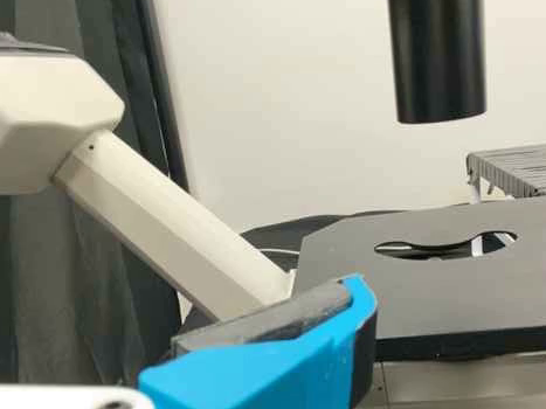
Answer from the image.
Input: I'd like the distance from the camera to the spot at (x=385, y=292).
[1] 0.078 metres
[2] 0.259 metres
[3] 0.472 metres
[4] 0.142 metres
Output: 2
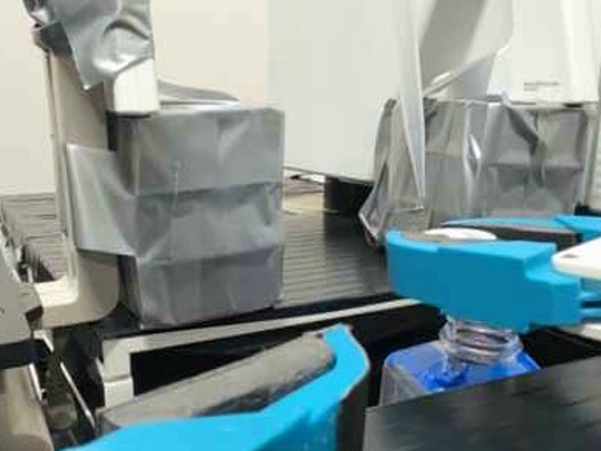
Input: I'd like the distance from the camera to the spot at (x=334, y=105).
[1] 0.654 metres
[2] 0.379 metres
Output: 1
